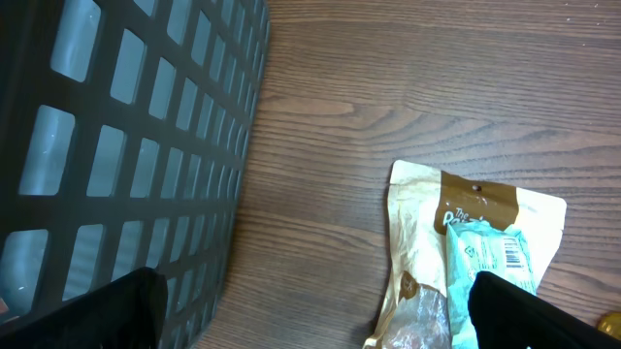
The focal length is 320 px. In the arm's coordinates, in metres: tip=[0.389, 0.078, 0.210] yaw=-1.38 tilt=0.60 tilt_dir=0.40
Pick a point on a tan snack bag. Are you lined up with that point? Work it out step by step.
Tan snack bag: pixel (437, 199)
Going straight down, the gripper lands at: (341, 237)
Gap right in the image ≈ 0.084 m
Gap up in the image ≈ 0.037 m
Image right, in the arm's axes = (cos(yaw), sin(yaw)) = (cos(-1.38), sin(-1.38)) = (0.190, -0.982)
Image up, in the arm's axes = (-sin(yaw), cos(yaw)) = (0.982, 0.190)
Move = gap right × image right + gap up × image up = 0.084 × (0.190, -0.982) + 0.037 × (0.982, 0.190) = (0.052, -0.075) m
New position = tip + move = (0.389, 0.078) + (0.052, -0.075) = (0.441, 0.003) m
Length of the move = √(0.052² + (-0.075)²) = 0.091 m
Lined up (within 0.02 m)? 0.091 ≥ 0.02, so no
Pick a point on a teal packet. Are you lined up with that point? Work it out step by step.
Teal packet: pixel (486, 248)
Going straight down, the gripper lands at: (341, 237)
Gap right in the image ≈ 0.117 m
Gap up in the image ≈ -0.003 m
Image right, in the arm's axes = (cos(yaw), sin(yaw)) = (cos(-1.38), sin(-1.38)) = (0.190, -0.982)
Image up, in the arm's axes = (-sin(yaw), cos(yaw)) = (0.982, 0.190)
Move = gap right × image right + gap up × image up = 0.117 × (0.190, -0.982) + (-0.003) × (0.982, 0.190) = (0.019, -0.115) m
New position = tip + move = (0.389, 0.078) + (0.019, -0.115) = (0.408, -0.037) m
Length of the move = √(0.019² + (-0.115)²) = 0.117 m
Lined up (within 0.02 m)? 0.117 ≥ 0.02, so no
